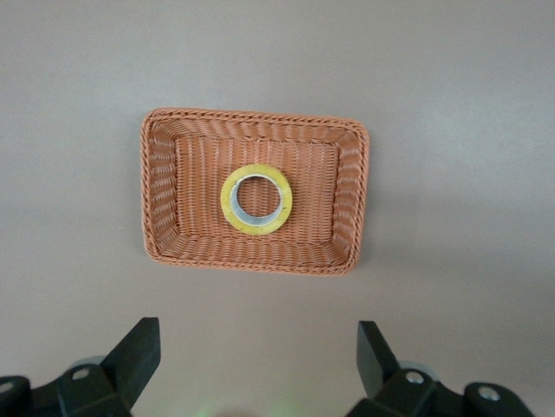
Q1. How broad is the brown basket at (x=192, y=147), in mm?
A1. To fit around the brown basket at (x=192, y=147), the fingers should spread 243 millimeters.

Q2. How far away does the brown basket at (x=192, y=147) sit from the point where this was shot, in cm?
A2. The brown basket at (x=192, y=147) has a depth from the camera of 56.5 centimeters.

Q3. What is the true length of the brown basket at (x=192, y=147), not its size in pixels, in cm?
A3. The maximum extent of the brown basket at (x=192, y=147) is roughly 34.4 centimeters.

